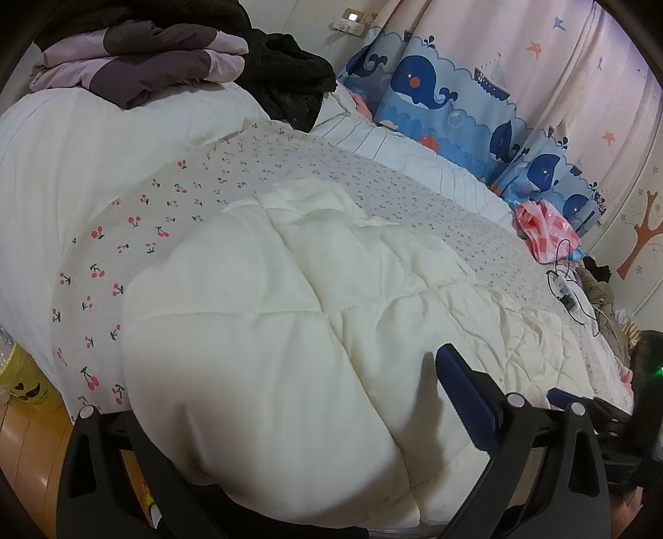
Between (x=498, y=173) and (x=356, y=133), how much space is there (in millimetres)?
838

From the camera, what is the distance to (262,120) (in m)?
0.527

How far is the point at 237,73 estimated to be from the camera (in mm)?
358

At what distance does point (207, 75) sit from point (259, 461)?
1.684ft

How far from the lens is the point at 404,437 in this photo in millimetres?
107

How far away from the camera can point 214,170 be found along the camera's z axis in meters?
0.325

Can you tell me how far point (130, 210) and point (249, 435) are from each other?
0.248 meters

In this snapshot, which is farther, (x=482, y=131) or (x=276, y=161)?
(x=482, y=131)

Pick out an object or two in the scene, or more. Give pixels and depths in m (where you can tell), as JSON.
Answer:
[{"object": "black garment", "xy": [290, 79], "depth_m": 0.553}, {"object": "black cable", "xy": [567, 302]}, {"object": "white duvet", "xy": [83, 158]}, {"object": "cream quilted comforter", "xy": [290, 315]}, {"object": "whale-print curtain", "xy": [435, 87], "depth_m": 0.825}, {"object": "pink plastic bag", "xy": [543, 232], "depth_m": 0.759}]

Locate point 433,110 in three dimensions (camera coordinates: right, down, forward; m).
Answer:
(0.456, -0.754, 0.896)

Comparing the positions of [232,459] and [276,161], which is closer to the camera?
[232,459]

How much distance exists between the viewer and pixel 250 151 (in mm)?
424

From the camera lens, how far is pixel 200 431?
0.076m

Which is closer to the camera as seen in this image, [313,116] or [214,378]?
[214,378]

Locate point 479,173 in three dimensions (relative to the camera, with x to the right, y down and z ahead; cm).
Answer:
(74.3, -53.1, 105.0)

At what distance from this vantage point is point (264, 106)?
58.1 cm

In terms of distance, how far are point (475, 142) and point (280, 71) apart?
93.7cm

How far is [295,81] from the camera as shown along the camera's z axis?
1.870ft
